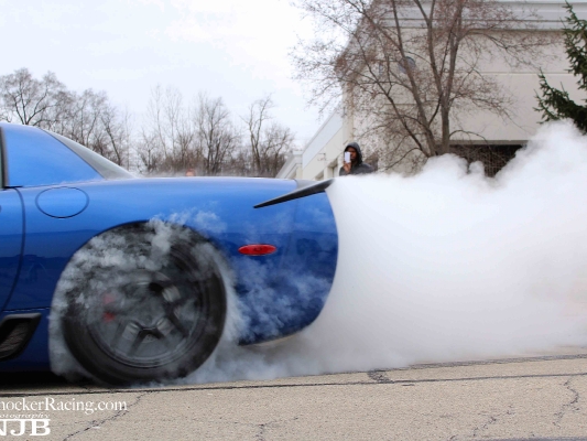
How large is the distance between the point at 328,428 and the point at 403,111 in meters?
17.8

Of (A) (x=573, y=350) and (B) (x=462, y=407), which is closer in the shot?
(B) (x=462, y=407)

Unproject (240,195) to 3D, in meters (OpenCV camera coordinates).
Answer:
(-0.25, -0.12, 3.13)

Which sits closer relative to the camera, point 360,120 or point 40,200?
point 40,200

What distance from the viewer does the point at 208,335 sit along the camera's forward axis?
3.01m

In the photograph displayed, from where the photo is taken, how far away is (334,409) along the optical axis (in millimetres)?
2502

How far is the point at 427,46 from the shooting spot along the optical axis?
18980 millimetres

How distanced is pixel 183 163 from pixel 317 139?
45.4ft

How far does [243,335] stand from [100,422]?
0.83 metres

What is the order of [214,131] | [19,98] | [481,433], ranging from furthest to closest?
[214,131], [19,98], [481,433]

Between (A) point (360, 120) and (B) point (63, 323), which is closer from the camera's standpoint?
(B) point (63, 323)

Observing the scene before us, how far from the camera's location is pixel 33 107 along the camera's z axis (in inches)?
885

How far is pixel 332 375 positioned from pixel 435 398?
697 mm

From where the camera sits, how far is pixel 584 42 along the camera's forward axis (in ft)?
51.9

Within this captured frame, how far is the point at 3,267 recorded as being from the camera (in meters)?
2.86

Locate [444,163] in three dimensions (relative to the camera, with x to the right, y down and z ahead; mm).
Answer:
(1009, -379, 4471)

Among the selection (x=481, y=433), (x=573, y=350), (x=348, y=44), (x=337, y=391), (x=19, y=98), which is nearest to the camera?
(x=481, y=433)

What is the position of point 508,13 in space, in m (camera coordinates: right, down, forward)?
(6.06, -5.83, 18.84)

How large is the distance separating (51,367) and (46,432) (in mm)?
718

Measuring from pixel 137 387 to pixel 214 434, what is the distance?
87 centimetres

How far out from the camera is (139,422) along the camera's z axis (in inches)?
93.7

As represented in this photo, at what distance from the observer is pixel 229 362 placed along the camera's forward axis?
124 inches

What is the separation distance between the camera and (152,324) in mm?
3015
